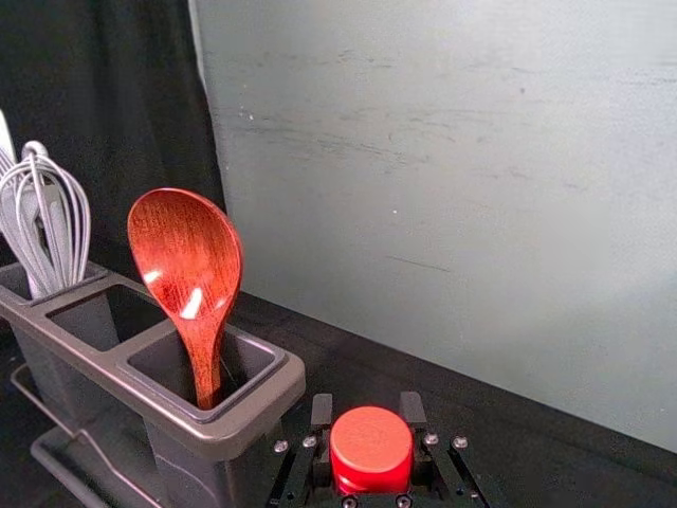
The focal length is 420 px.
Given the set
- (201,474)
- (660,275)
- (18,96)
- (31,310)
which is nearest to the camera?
(201,474)

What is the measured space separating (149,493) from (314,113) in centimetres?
62.5

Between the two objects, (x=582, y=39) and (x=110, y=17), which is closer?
(x=582, y=39)

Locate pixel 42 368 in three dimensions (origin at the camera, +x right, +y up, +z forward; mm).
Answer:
(-199, -77, 278)

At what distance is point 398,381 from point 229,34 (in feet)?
2.325

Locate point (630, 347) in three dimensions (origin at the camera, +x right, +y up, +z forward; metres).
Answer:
(0.433, -0.137, 0.609)

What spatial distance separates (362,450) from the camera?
128 millimetres

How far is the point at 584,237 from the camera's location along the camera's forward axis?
1.926 ft

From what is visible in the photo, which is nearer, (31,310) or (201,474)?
(201,474)

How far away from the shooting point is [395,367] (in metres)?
0.428

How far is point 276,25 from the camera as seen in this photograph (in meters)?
0.721

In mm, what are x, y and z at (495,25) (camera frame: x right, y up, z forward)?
(210, 304, 548)

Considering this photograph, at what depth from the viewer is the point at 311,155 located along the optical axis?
784 mm

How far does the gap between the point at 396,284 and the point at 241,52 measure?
0.526m

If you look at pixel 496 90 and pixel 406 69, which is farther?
pixel 406 69

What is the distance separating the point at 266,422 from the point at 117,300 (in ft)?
0.495

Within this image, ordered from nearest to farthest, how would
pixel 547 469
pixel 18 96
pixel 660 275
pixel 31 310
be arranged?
pixel 31 310
pixel 547 469
pixel 660 275
pixel 18 96

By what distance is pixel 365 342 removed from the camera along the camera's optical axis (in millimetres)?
465

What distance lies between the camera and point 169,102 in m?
0.824

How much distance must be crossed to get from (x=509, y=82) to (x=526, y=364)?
457 millimetres

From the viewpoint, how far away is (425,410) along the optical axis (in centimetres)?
37.5

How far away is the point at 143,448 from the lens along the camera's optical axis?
33.2cm

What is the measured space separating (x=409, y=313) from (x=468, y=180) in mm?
283
